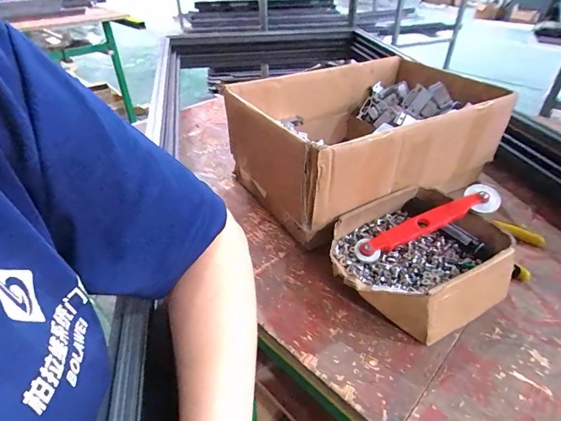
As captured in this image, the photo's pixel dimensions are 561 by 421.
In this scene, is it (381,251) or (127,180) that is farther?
(381,251)

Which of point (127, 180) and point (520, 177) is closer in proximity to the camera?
point (127, 180)

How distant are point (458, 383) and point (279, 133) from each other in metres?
0.326

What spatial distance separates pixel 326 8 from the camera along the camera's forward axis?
255.0cm

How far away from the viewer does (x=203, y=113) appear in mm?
867

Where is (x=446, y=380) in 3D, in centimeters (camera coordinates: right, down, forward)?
(16.4, 16.8, 34.7)

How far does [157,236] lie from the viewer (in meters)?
0.245

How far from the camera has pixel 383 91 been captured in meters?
0.671

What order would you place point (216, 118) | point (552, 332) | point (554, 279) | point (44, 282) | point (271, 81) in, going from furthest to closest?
point (216, 118) > point (271, 81) > point (554, 279) > point (552, 332) > point (44, 282)

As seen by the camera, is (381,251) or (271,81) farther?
(271,81)

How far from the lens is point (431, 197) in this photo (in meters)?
0.498

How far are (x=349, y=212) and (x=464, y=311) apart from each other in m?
0.170

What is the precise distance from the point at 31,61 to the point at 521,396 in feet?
1.516

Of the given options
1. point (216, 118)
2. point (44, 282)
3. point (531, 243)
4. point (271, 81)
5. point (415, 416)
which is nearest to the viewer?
point (44, 282)

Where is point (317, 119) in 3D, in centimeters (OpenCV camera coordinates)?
(6.8, -16.6, 64.2)

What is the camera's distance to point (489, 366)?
1.178 ft

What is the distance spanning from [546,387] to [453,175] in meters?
0.311

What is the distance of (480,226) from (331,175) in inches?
8.64

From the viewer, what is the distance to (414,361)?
0.363 meters

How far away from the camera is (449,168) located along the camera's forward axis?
0.536 meters

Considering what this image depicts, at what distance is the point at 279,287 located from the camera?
0.437 m

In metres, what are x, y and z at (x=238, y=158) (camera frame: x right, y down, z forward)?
(-0.068, -0.085, 0.572)

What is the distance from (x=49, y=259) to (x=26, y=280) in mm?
13
